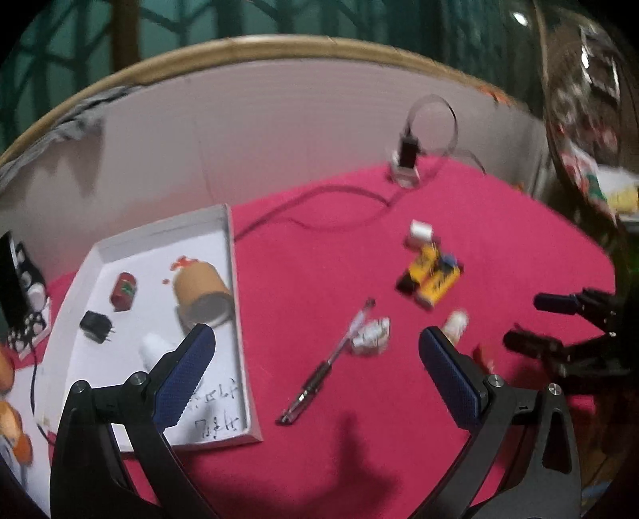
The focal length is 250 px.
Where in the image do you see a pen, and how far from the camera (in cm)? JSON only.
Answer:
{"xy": [325, 365], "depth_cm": 18.7}

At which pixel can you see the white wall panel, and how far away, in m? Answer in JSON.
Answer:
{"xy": [279, 132], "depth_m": 0.383}

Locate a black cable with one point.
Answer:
(408,159)

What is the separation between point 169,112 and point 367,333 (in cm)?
39.3

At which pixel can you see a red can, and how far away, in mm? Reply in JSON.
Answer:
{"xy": [124, 291], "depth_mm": 223}

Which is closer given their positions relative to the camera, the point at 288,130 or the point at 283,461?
the point at 283,461

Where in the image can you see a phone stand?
[36, 296]

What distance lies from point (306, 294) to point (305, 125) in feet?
1.029

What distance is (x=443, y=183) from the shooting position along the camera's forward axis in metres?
0.468

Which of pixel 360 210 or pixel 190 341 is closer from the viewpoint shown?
pixel 190 341

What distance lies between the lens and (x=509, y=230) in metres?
0.330

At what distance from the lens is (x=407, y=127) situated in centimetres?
39.8

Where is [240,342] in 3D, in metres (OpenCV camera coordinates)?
(-0.055, 0.058, 0.165)

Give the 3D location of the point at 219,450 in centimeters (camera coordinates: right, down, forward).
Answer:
(-7.4, 14.3, 13.6)

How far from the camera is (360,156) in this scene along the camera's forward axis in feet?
1.628

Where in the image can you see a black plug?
(95, 326)

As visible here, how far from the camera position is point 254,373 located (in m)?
0.190

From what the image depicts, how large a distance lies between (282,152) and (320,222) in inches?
6.30

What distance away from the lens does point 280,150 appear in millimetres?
403

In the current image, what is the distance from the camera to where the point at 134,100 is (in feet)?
0.741

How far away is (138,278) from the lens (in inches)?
10.84

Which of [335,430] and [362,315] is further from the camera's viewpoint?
[362,315]

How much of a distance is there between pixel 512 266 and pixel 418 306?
0.182m
